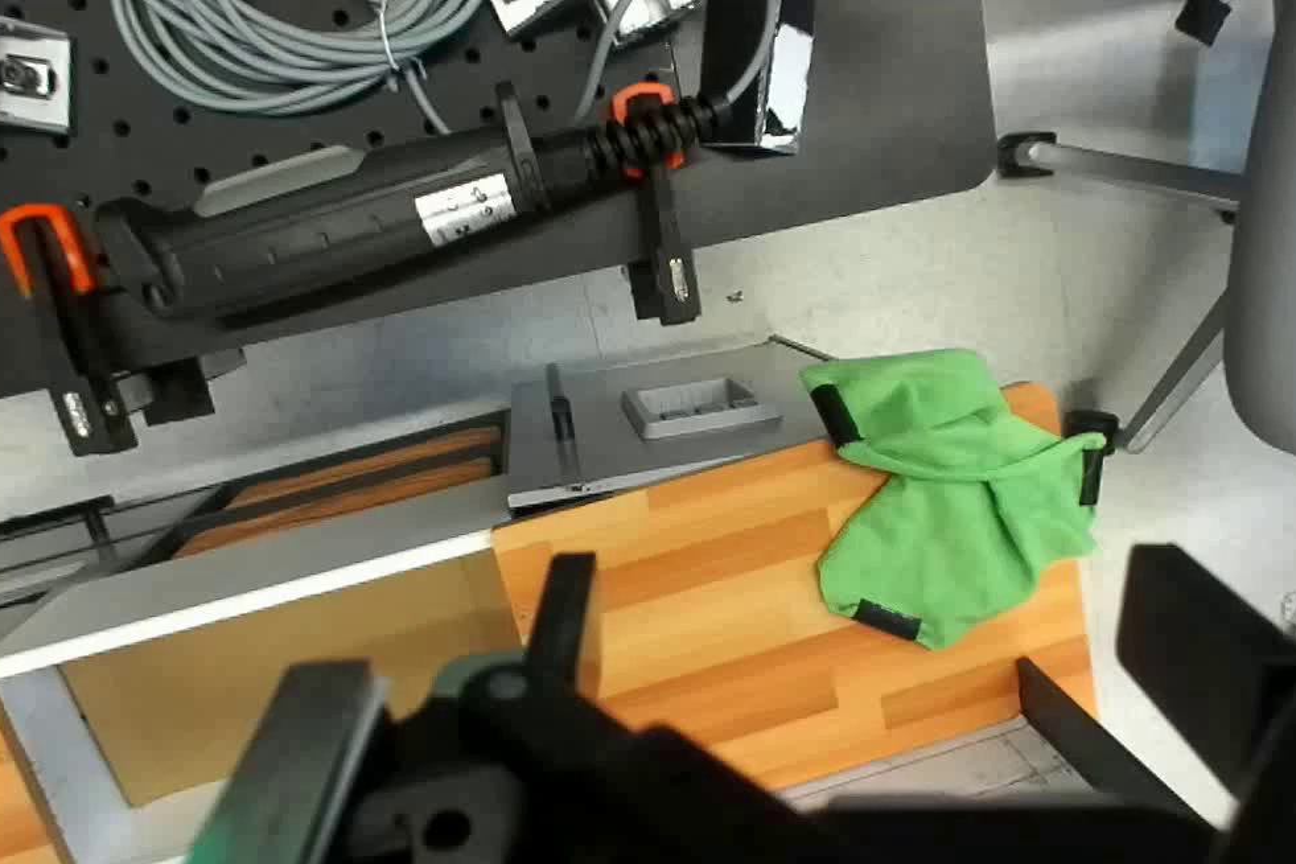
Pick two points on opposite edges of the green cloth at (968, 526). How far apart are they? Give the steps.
Physical size ≈ 19.6 cm
Edge pixels: (955, 349), (976, 626)
Size in pixels = √((976 - 955)² + (626 - 349)²) = 278 px
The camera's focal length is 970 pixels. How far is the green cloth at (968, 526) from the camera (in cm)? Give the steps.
Distance = focal length × physical size / size in pixels = 970 × 19.6 / 278 = 68.4 cm
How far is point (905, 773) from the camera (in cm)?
71.3
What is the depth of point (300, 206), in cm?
40.4
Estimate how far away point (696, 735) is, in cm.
69.4
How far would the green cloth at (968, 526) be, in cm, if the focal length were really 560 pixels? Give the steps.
Distance = focal length × physical size / size in pixels = 560 × 19.6 / 278 = 39.5 cm
